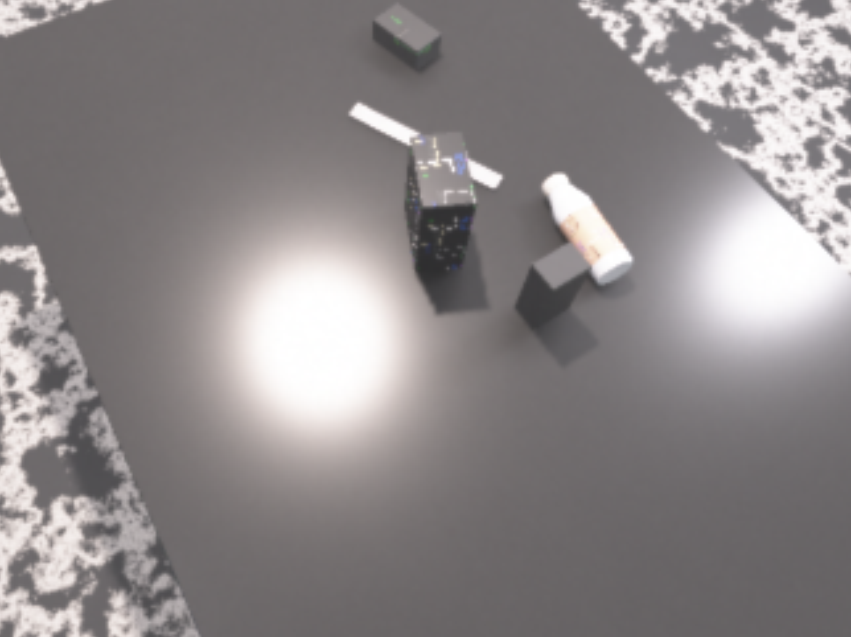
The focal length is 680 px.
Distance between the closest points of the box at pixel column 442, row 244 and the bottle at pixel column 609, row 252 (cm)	11.1 cm
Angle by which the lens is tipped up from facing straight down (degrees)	27 deg
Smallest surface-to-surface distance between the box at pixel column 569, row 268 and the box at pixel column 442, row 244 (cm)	7.6 cm
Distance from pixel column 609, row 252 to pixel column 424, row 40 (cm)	38.9 cm
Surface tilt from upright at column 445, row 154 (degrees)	90 deg
